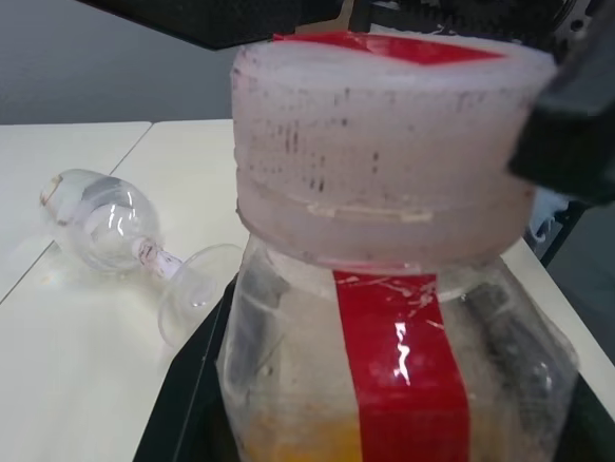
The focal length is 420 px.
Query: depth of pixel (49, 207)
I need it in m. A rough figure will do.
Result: 0.31 metres.
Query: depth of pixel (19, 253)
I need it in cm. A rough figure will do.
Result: 36 centimetres.
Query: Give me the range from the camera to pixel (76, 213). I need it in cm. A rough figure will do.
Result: 30 centimetres.
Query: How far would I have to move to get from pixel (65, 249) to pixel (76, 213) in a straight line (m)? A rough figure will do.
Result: 0.03 metres.
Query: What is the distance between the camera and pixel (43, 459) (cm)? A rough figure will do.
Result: 21 centimetres.
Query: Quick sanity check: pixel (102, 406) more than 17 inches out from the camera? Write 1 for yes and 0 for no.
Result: 0
